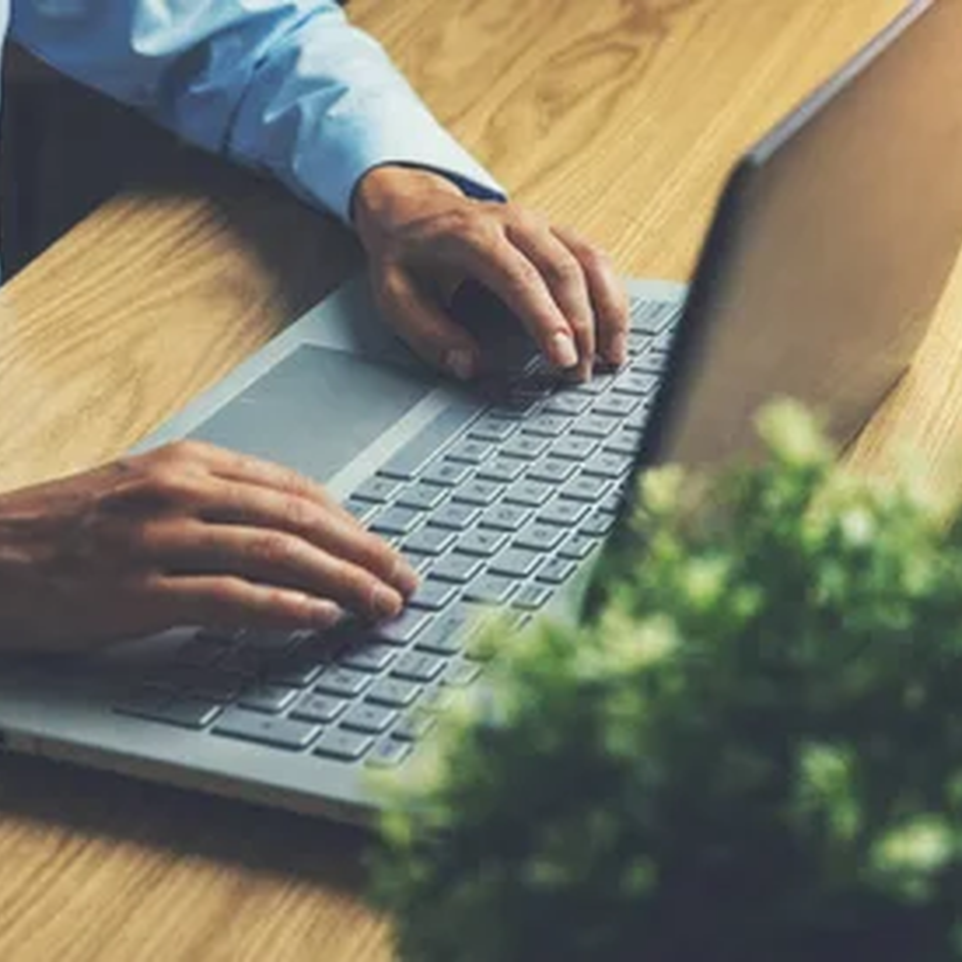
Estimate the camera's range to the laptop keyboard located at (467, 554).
130.8 centimeters
